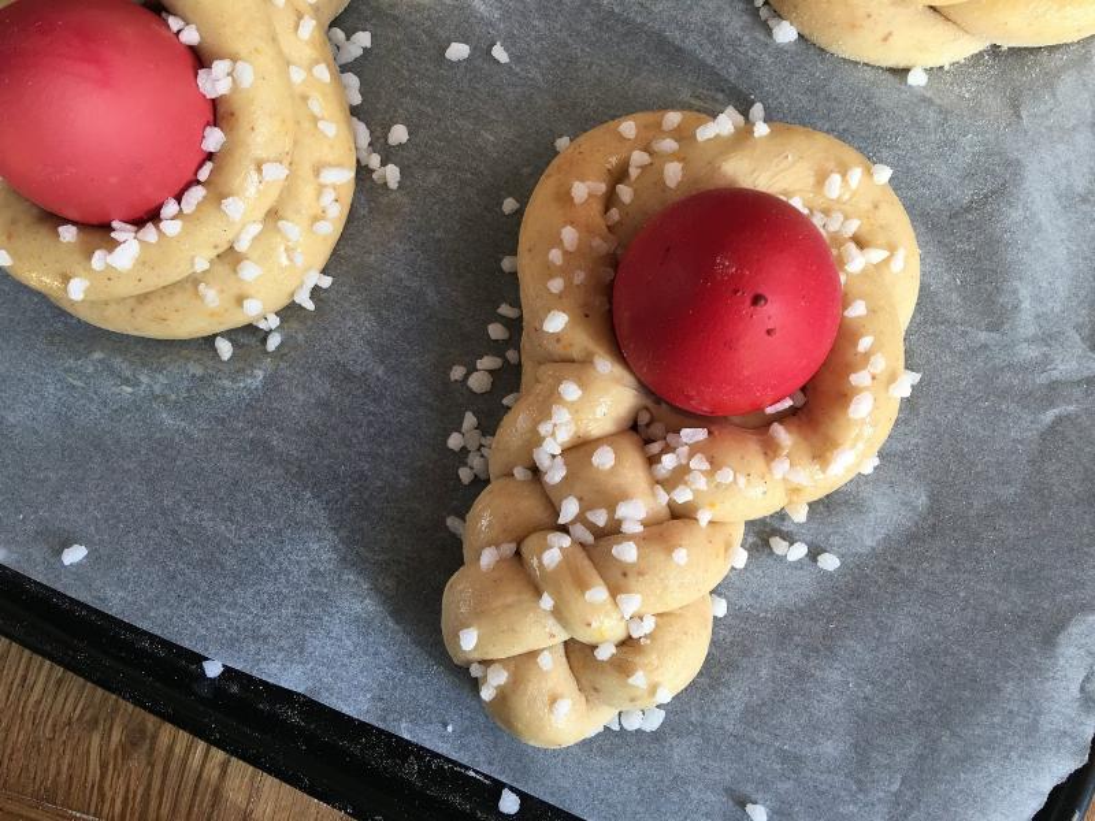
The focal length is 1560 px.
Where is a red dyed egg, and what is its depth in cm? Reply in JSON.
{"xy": [726, 301], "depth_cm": 28.6}
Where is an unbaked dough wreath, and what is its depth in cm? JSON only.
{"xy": [634, 460], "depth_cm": 31.9}
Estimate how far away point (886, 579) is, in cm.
34.7
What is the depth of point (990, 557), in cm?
34.7
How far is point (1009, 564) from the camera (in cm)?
34.6
